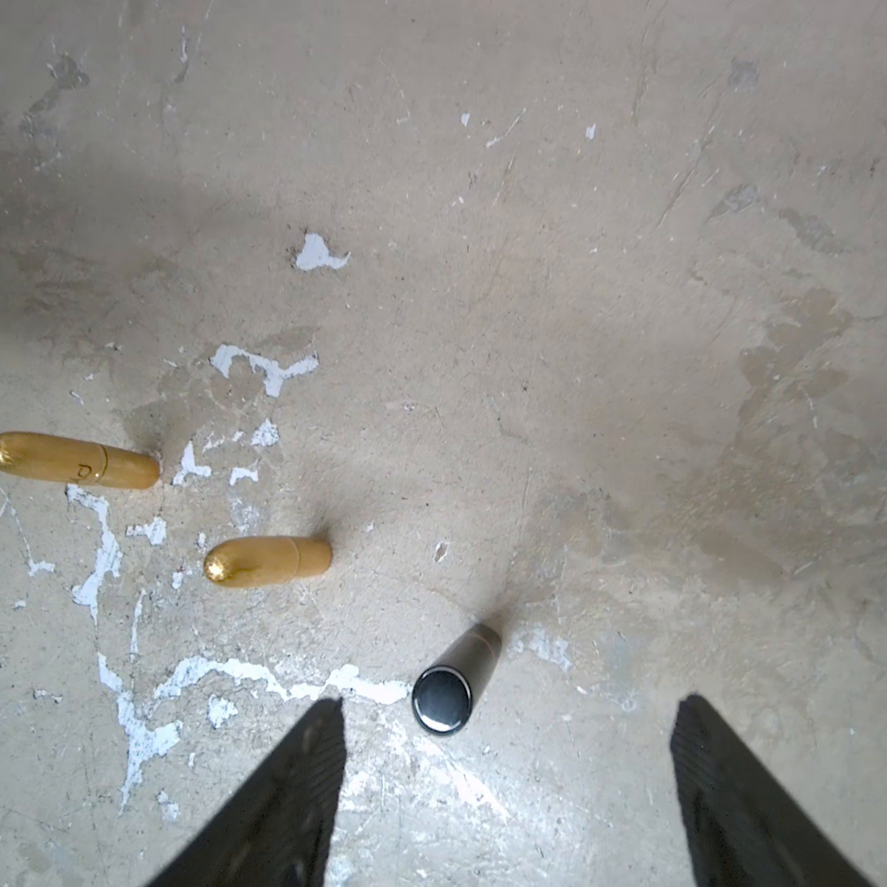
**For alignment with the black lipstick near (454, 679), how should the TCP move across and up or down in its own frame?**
17 millimeters to the left and 45 millimeters down

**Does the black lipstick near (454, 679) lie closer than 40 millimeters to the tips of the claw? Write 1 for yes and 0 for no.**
0

